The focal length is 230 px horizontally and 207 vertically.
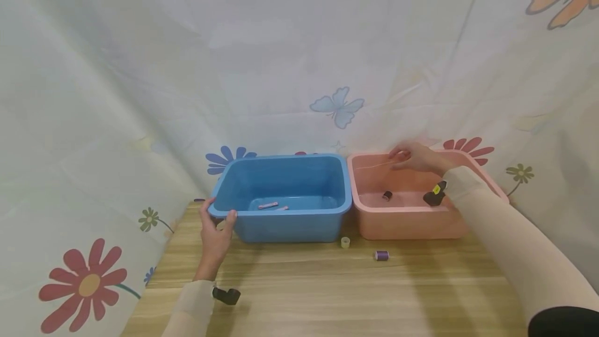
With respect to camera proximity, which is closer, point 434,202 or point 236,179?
point 434,202

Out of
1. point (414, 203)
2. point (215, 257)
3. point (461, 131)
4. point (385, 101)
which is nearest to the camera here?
point (215, 257)

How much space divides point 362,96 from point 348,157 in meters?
0.191

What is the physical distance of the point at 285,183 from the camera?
73.7 cm

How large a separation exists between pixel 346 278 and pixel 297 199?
0.292 meters

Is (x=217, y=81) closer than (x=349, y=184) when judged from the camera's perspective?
Yes

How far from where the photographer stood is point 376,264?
22.15 inches

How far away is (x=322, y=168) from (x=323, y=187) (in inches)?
3.04

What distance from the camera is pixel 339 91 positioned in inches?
19.94

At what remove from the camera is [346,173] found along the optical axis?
57.9 centimetres

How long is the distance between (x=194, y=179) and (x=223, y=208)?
7.17 inches

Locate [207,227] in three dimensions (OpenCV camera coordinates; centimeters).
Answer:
(-21.0, 13.8, 49.6)

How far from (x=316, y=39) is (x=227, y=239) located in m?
0.471

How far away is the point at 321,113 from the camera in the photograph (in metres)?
0.548

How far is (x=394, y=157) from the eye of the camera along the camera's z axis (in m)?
0.640

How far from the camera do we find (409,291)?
507 mm

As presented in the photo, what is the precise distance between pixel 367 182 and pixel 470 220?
0.347 m

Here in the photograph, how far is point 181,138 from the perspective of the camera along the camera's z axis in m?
0.594

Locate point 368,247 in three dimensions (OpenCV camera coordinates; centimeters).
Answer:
(16.6, 22.6, 60.1)

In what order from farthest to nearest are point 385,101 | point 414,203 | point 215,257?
point 414,203
point 385,101
point 215,257

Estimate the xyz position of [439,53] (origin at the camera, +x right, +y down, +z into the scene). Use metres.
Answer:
(0.265, -0.252, 0.451)

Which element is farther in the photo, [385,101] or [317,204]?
[317,204]

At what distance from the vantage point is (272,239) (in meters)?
0.621
